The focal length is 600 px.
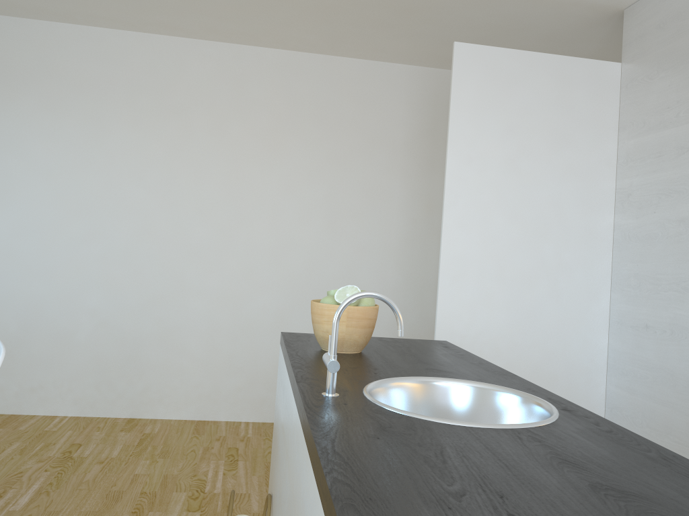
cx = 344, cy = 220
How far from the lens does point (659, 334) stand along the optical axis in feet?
9.20

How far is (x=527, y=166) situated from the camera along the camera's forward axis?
3177 mm

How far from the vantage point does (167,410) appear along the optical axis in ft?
13.6

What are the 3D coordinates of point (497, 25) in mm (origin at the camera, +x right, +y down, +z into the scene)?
(937, -1197, 3645)

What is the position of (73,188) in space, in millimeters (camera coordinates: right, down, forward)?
(-1877, -222, 4118)

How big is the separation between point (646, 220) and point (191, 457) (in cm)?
280

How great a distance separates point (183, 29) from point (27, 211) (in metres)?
1.64

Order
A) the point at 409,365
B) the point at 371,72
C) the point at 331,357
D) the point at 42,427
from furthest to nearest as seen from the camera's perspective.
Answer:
the point at 371,72, the point at 42,427, the point at 409,365, the point at 331,357

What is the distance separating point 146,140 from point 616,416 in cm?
341

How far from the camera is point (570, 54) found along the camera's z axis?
4.04 metres

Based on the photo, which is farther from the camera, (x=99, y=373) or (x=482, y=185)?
(x=99, y=373)

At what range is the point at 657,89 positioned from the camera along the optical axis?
297 cm

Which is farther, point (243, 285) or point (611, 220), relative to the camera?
point (243, 285)

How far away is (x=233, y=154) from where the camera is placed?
4.29m

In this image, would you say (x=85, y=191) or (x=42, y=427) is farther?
(x=85, y=191)

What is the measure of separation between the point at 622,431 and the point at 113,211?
375 cm

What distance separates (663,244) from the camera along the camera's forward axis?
283 centimetres

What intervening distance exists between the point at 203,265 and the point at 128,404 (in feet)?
3.54

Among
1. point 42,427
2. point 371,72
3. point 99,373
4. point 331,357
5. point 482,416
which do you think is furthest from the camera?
point 371,72

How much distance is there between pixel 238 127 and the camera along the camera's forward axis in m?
4.31

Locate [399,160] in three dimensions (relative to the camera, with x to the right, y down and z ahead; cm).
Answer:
(41, -45, 447)

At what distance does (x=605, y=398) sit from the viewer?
10.4 feet

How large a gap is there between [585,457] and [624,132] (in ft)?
8.81
